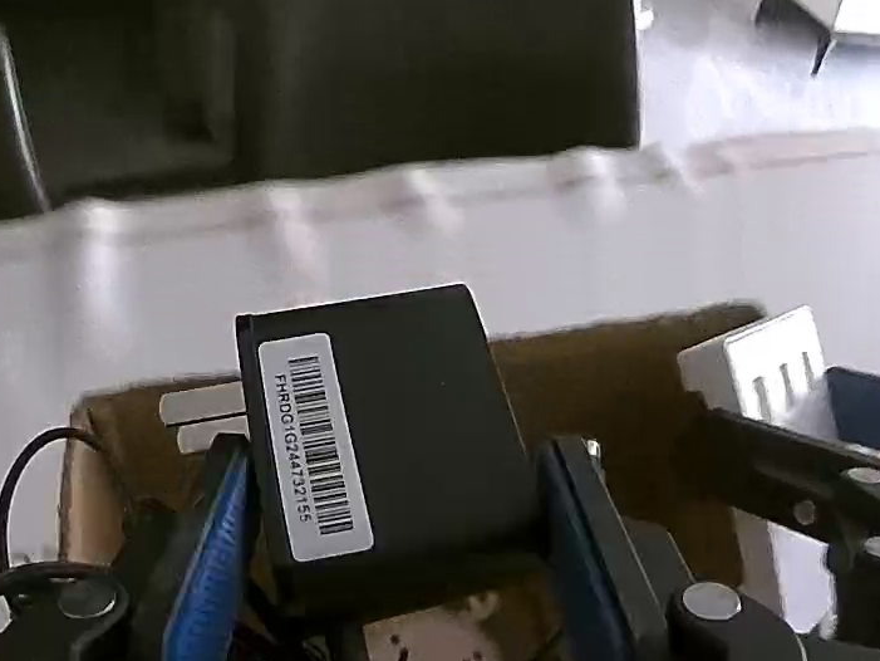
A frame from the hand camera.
Question: Can you estimate how wide the black power adapter at pixel 388,453 actually is? Use cm. Roughly is fine. Digits only.
Answer: 4

